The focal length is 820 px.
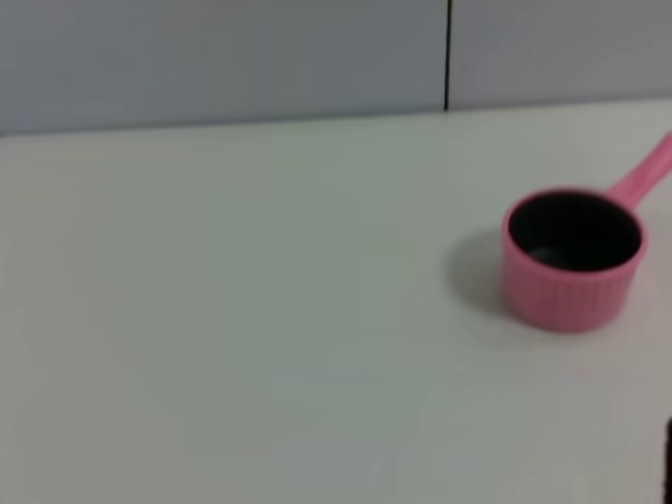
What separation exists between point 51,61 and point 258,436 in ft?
1.213

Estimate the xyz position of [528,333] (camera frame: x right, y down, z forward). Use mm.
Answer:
(120, 51, 507)

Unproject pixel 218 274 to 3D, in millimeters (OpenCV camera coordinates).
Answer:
(-80, 16, 560)

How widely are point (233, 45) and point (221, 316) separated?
23.8 centimetres

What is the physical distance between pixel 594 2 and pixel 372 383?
0.356 metres

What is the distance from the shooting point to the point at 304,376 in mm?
489

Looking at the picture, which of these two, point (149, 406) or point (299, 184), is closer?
point (149, 406)

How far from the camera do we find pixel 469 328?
1.684ft

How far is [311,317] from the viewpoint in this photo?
526 mm

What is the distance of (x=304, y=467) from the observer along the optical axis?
0.442 meters

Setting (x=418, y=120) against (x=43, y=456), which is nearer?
(x=43, y=456)

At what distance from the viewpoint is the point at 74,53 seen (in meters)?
0.653

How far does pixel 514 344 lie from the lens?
19.74 inches

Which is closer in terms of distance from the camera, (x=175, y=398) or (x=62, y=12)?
(x=175, y=398)

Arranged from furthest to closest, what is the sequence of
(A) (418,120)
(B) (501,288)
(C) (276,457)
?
(A) (418,120) > (B) (501,288) > (C) (276,457)

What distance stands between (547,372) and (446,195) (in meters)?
0.179

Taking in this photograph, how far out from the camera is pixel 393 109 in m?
0.696

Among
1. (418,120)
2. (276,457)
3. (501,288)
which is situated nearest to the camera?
(276,457)

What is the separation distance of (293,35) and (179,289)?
229mm

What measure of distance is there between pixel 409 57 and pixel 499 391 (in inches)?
12.01

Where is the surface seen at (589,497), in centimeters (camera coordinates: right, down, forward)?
(13.1, 12.7, 42.1)

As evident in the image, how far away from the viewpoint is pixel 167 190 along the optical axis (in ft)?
2.083

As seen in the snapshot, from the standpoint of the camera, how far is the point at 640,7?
63.5cm
